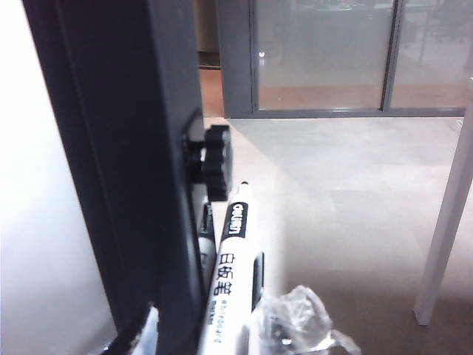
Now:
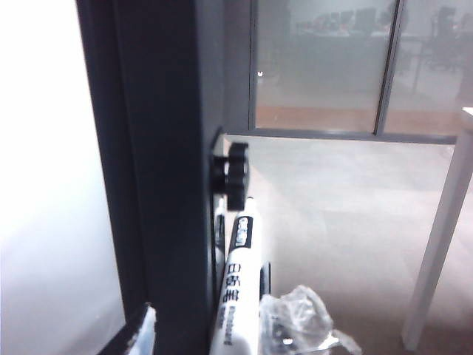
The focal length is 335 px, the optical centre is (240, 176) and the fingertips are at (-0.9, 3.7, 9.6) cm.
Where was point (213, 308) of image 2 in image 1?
[201, 302]
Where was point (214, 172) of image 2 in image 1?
[190, 159]
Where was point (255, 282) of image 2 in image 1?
[248, 274]
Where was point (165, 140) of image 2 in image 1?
[125, 128]
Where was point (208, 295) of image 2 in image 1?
[192, 289]
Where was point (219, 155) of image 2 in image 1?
[196, 141]
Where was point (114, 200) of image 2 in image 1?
[86, 200]
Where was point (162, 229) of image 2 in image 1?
[135, 223]
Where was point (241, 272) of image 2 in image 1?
[234, 263]
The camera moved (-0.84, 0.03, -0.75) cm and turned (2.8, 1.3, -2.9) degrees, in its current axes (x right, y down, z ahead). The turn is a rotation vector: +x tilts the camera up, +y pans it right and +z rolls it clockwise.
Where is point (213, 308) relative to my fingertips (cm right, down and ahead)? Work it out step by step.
Same point in image 1: (201, 302)
Lens distortion: small
Without the rotation = (201, 302) rotated by (-2.8, -1.3, 2.9) degrees = (186, 319)
Parallax in x = 186 - 213 = -27 px
Pixels from centre = 186 - 240 = -54 px
Depth = (focal length × move right - pixels from centre × move ahead) / parallax = (335 × (-0.84) - (-54) × (-0.75)) / (-27) = (-281.4 - 40.5) / (-27) = -321.9 / (-27) = 11.9 cm
Right of the camera = (x - centre x) × depth / focal length = (213 - 240) × 11.9 / 335 = -1.0 cm
Down from the camera = (y - centre y) × depth / focal length = (308 - 176) × 11.9 / 335 = 4.7 cm
From the fingertips = (right, down, depth) - fingertips = (-1.0, 4.7, 11.9) - (-0.9, 3.7, 9.6) = (-0.1, 1.0, 2.3) cm
Between the fingers? no
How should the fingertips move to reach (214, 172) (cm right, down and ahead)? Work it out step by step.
Same point in image 1: (190, 159)
Lens distortion: small
Without the rotation = (190, 159) rotated by (-2.8, -1.3, 2.9) degrees = (183, 173)
Parallax in x = 183 - 214 = -31 px
Pixels from centre = 183 - 240 = -57 px
Depth = (focal length × move right - pixels from centre × move ahead) / parallax = (335 × (-0.84) - (-57) × (-0.75)) / (-31) = (-281.4 - 42.75) / (-31) = -324.15 / (-31) = 10.5 cm
Right of the camera = (x - centre x) × depth / focal length = (214 - 240) × 10.5 / 335 = -0.8 cm
Down from the camera = (y - centre y) × depth / focal length = (172 - 176) × 10.5 / 335 = -0.1 cm
From the fingertips = (right, down, depth) - fingertips = (-0.8, -0.1, 10.5) - (-0.9, 3.7, 9.6) = (0.1, -3.8, 0.9) cm
Between the fingers? no
